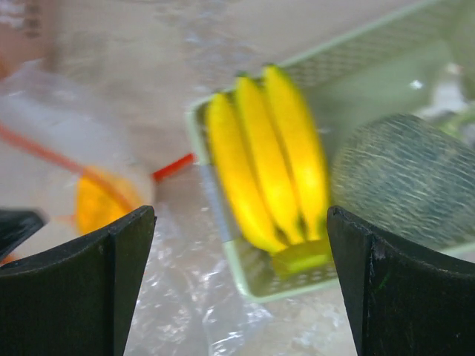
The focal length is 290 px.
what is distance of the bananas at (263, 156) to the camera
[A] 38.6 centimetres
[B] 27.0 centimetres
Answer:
B
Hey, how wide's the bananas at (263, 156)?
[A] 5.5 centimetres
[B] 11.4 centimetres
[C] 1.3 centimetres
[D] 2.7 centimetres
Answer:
D
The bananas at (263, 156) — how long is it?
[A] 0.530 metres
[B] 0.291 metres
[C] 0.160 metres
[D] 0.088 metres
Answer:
C
